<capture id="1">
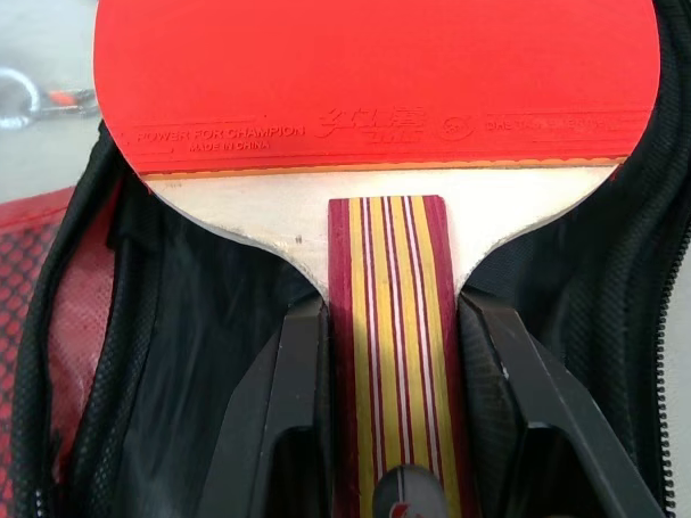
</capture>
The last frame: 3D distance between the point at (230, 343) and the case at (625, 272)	10.7 cm.
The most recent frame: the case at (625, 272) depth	11.9 cm.
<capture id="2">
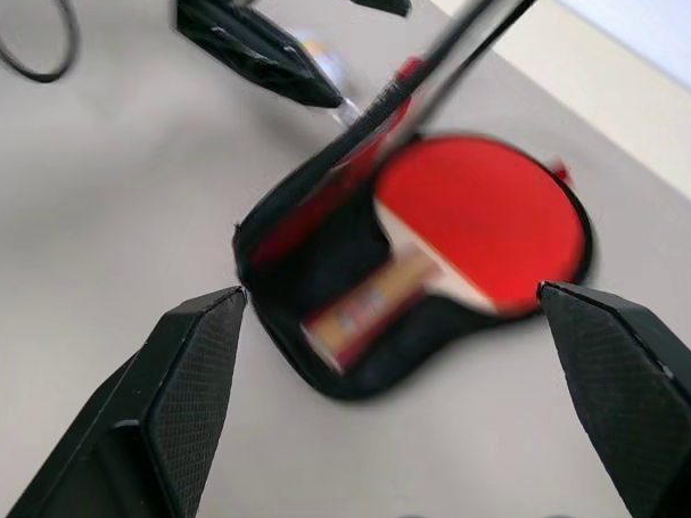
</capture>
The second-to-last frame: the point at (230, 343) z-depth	12.0 cm.
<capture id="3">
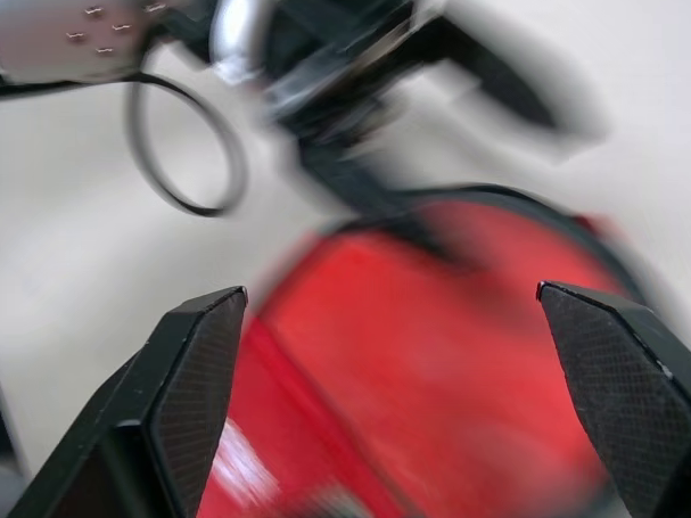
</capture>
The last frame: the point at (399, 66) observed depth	17.5 cm.
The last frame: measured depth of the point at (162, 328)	7.5 cm.
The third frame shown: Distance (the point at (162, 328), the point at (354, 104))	12.2 cm.
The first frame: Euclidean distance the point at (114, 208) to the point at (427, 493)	11.4 cm.
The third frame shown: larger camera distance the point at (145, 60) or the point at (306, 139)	The point at (145, 60).
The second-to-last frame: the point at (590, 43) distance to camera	54.7 cm.
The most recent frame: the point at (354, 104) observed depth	16.8 cm.
